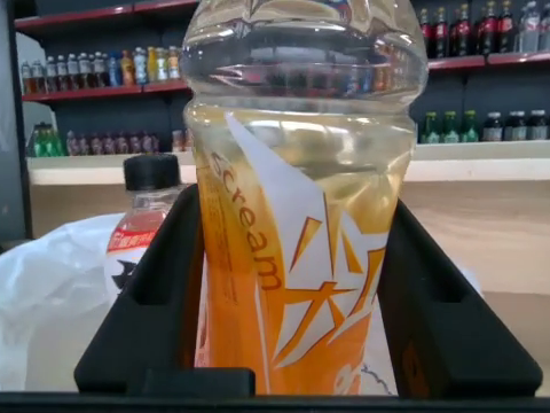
> For the spot at (455,137) and the pink drink bottle at (148,207), how much farther from the camera is the first (cm)? Reply in plain English.
The depth of the spot at (455,137) exceeds that of the pink drink bottle at (148,207) by 149.4 cm.
> For the spot at (146,219) and the orange drink bottle at (301,230), how much farther from the camera is the first (cm)? Reply in plain English.
The depth of the spot at (146,219) exceeds that of the orange drink bottle at (301,230) by 11.3 cm.
> For the spot at (167,118) and the spot at (529,257), how much farther from the camera is the first (cm)? Reply in plain English.
The depth of the spot at (167,118) exceeds that of the spot at (529,257) by 153.4 cm.
> Distance from camera: which is greater, the spot at (149,135) or the spot at (144,322)? Reply in plain English.
Between the spot at (149,135) and the spot at (144,322), the one lying at greater depth is the spot at (149,135).
> Camera-to-spot at (236,238) range (cm)? Reply in plain English.
Relative to the camera, the spot at (236,238) sits at a depth of 9.0 cm.
> The orange drink bottle at (301,230) and the pink drink bottle at (148,207): distance (cm)? Reply in plain English.
In the real scene, the orange drink bottle at (301,230) and the pink drink bottle at (148,207) are separated by 13.9 cm, point to point.
